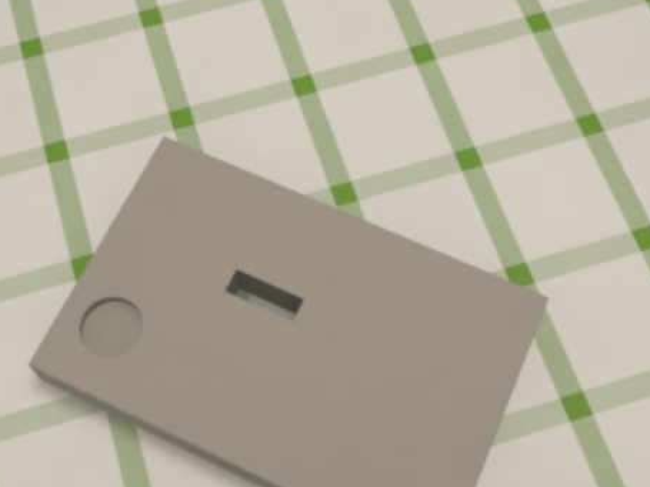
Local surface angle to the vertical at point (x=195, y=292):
90°
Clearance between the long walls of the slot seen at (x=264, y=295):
0.4 inches
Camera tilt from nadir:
23°
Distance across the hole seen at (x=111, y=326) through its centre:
0.9 inches
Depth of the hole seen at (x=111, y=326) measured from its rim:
0.2 inches
